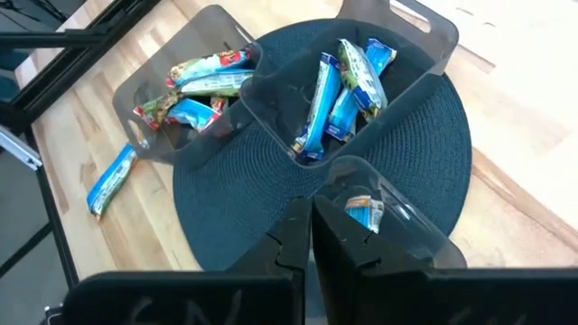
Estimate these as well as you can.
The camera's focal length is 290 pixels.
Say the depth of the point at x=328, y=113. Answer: Estimated at 0.343 m.
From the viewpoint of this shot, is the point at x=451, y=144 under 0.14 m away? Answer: no
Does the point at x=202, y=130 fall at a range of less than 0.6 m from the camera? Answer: yes
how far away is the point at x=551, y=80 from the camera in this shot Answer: 0.301 m from the camera.
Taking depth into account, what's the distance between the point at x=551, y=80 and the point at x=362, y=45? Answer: Best guess: 0.202 m.
